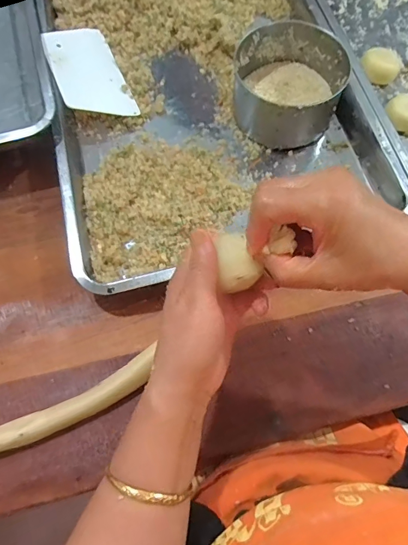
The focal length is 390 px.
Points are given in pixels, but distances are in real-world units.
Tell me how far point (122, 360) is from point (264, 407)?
0.162 meters

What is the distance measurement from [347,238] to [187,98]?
0.401 metres

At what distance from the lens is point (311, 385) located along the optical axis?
0.430 meters

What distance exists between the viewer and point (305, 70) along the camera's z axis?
21.36 inches

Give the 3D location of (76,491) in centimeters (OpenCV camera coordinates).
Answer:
(-12.3, 21.1, 38.2)

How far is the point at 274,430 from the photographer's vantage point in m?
0.413

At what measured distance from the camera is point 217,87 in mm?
564

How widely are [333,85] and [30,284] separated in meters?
0.465

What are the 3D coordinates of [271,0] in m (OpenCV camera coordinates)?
(0.106, -0.423, 0.614)

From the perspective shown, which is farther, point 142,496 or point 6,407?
point 6,407

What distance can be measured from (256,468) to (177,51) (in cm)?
56.2

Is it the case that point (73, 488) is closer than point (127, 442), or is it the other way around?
point (127, 442)

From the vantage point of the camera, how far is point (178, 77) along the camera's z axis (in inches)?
22.49

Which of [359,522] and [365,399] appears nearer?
[359,522]

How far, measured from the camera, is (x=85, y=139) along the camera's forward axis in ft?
1.704

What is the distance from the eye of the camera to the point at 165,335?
277 mm

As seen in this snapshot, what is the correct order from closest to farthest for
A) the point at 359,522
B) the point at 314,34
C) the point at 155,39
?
the point at 359,522, the point at 314,34, the point at 155,39

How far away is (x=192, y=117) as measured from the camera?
54.7 cm

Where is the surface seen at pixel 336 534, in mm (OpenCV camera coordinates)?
(69, 136, 205)

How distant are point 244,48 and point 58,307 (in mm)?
396

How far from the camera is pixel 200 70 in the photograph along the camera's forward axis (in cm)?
57.6

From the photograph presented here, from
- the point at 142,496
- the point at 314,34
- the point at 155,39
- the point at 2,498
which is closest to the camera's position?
the point at 142,496

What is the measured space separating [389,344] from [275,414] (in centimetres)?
15.6
